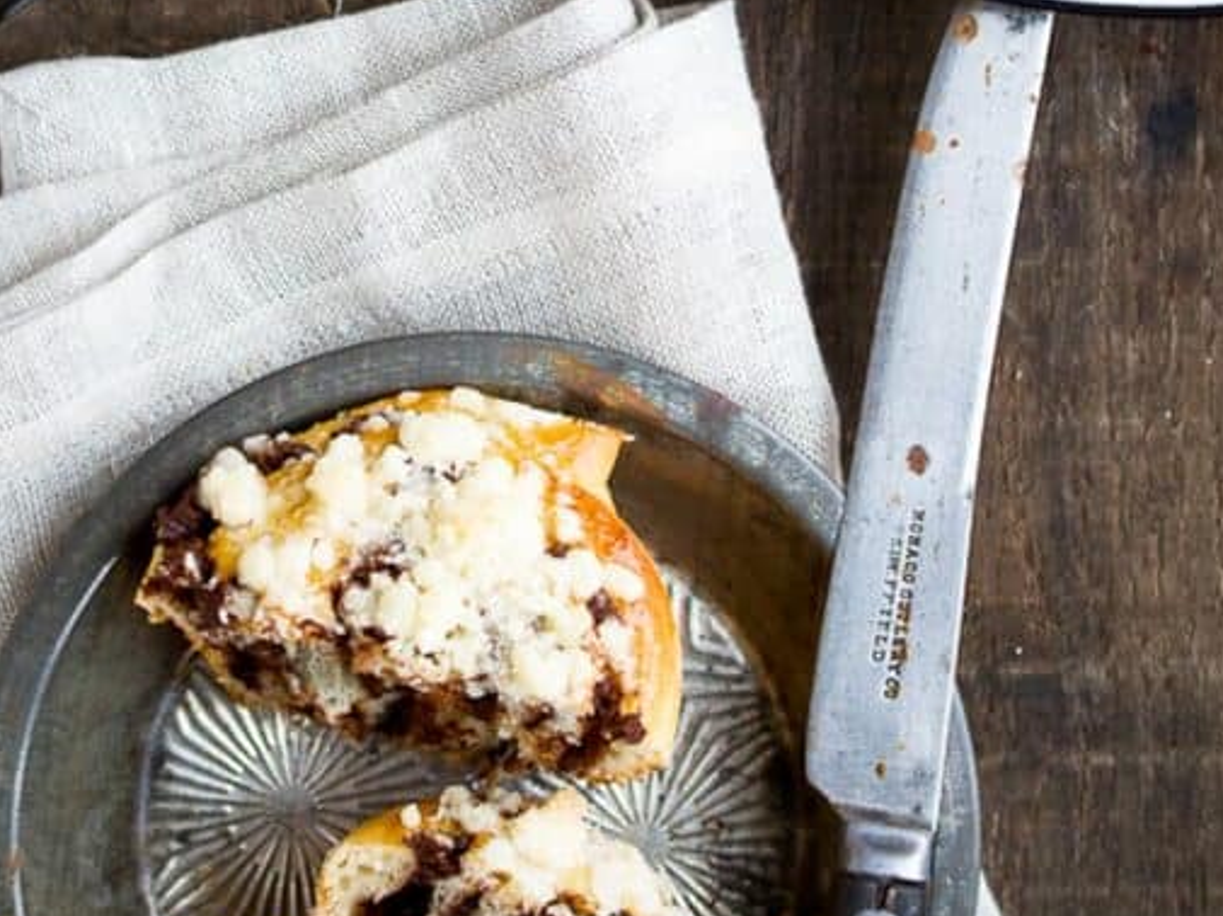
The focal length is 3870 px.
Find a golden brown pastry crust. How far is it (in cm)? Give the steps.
Pixel: (441, 604)
Edge pixels: (163, 522), (679, 650)
Size in the image = √((679 - 163)² + (650 - 522)²) = 532 px
Physical size ≈ 7.8 cm
Depth = focal length × physical size / size in the image = 3870 × 7.8 / 532 = 56.7 cm
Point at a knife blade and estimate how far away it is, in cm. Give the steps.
Pixel: (923, 444)
Edge pixels: (865, 868), (984, 6)
Size in the image = √((984 - 865)² + (868 - 6)²) = 870 px
Physical size ≈ 12.9 cm
Depth = focal length × physical size / size in the image = 3870 × 12.9 / 870 = 57.4 cm
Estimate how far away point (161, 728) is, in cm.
60.3
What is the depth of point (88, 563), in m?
0.585
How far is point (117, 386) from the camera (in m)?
0.605
